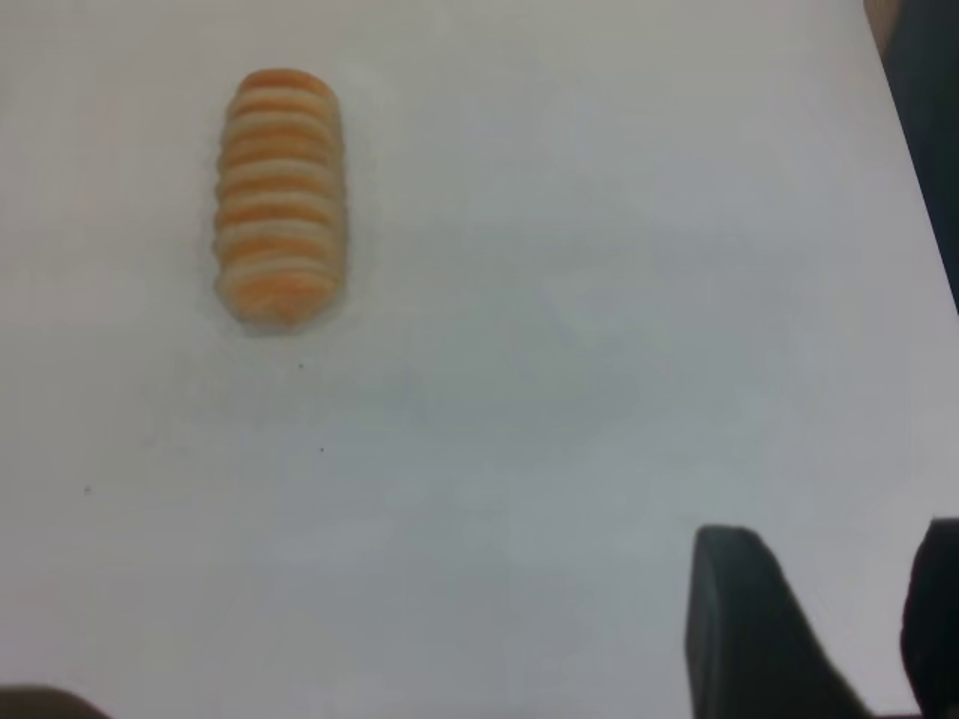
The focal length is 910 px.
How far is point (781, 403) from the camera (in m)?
0.458
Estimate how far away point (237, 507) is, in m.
0.419
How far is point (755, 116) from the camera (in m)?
0.537
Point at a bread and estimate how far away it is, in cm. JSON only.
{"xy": [282, 198], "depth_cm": 44.2}
